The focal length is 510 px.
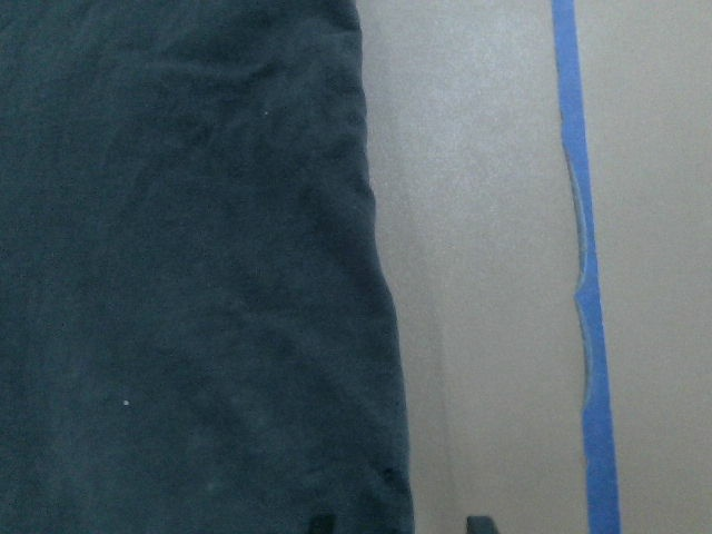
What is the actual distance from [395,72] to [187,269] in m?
0.121

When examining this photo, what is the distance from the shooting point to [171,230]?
7.78 inches

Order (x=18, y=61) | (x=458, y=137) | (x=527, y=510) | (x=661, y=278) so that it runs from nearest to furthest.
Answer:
(x=527, y=510), (x=661, y=278), (x=458, y=137), (x=18, y=61)

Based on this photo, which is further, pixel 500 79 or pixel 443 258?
pixel 500 79

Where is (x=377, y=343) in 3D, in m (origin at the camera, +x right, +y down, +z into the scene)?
(0.007, 0.026, 0.173)

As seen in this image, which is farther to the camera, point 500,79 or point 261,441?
point 500,79

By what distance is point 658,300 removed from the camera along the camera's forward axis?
0.184 m

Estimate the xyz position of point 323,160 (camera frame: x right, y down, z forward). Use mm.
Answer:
(-13, -40, 198)

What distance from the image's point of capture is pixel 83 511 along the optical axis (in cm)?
16.5

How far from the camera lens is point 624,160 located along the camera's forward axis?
0.667 ft

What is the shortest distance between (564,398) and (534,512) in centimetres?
3.8

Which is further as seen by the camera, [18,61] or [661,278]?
[18,61]

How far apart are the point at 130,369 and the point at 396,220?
0.362ft

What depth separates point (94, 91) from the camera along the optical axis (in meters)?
0.223

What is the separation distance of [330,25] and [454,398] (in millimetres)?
164

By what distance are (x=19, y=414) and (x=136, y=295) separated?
5.5cm

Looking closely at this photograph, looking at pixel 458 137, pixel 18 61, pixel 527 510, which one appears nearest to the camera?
pixel 527 510

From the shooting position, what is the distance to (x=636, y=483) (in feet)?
0.537

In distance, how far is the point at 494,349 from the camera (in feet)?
0.591

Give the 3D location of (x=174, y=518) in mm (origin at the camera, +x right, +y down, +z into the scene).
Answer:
(-58, 80, 162)

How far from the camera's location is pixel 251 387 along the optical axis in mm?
175

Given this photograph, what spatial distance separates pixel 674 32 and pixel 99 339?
267 mm

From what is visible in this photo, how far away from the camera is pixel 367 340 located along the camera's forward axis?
17.4 cm
